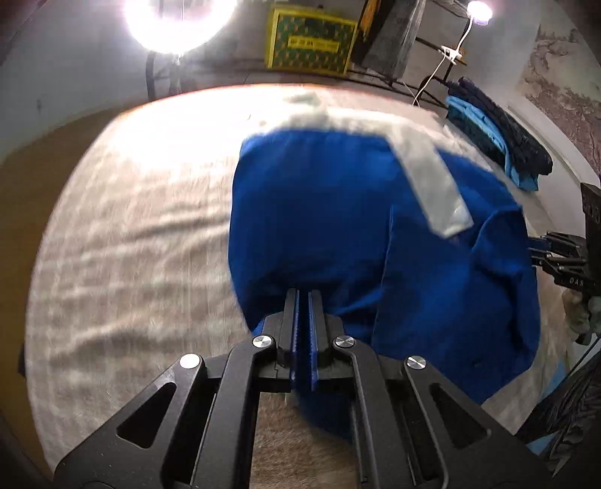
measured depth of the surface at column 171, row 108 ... 0.334 meters
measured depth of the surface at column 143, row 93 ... 0.969 meters
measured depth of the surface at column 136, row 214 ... 0.202 meters
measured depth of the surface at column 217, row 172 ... 0.239 meters
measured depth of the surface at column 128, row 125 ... 0.300 meters
